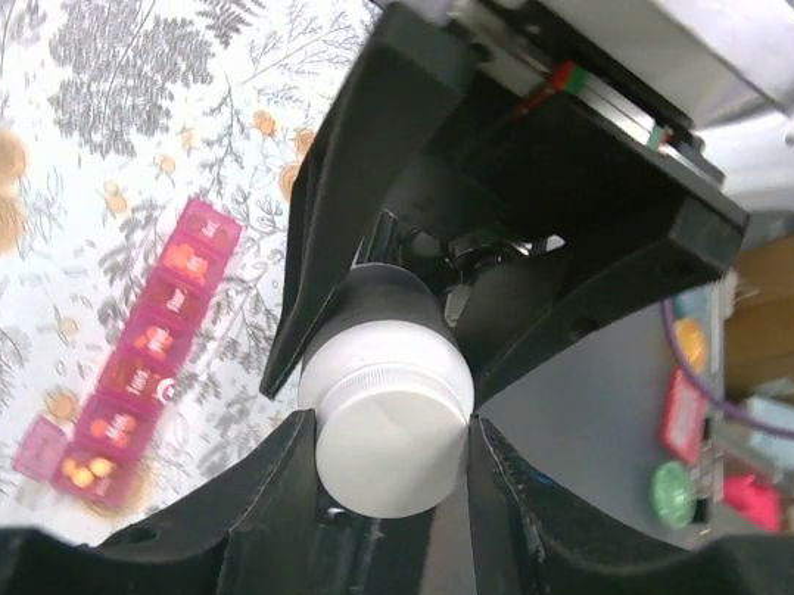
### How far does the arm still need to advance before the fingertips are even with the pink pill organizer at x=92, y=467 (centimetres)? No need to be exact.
8

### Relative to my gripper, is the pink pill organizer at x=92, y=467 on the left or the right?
left

